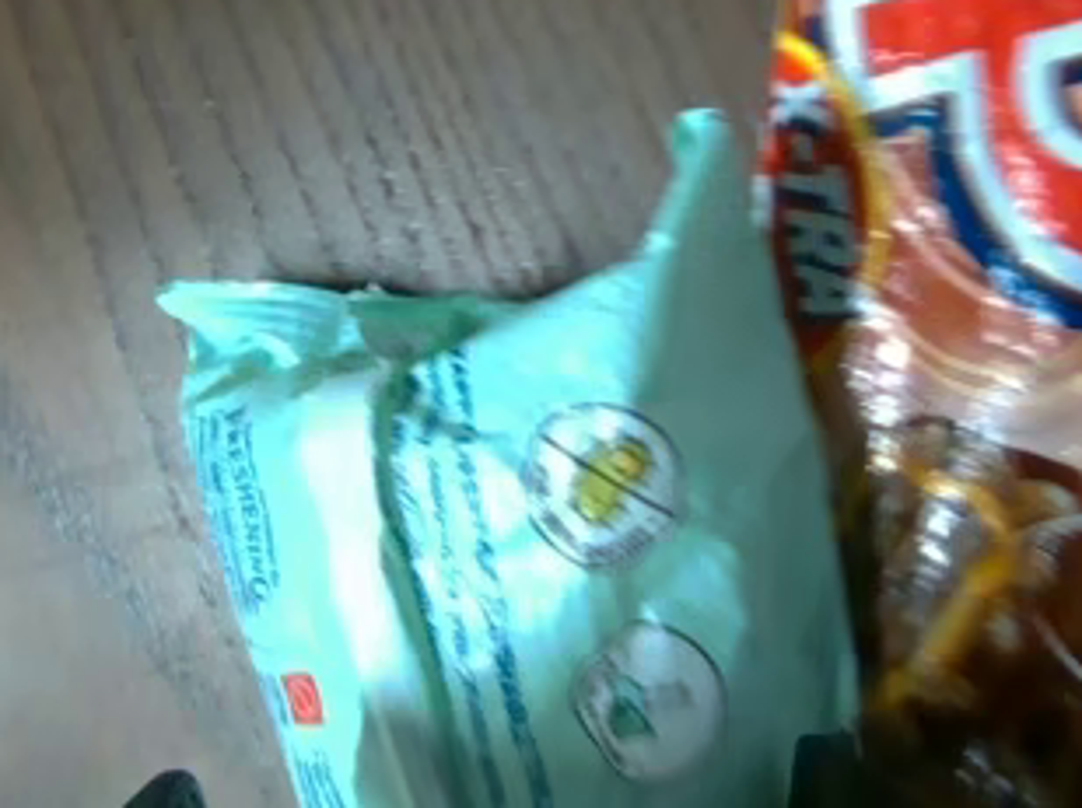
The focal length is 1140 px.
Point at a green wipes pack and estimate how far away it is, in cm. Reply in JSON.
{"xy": [519, 480], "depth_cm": 8.9}
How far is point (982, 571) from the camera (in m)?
0.10
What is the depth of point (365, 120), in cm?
13.7
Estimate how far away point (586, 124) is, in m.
0.13
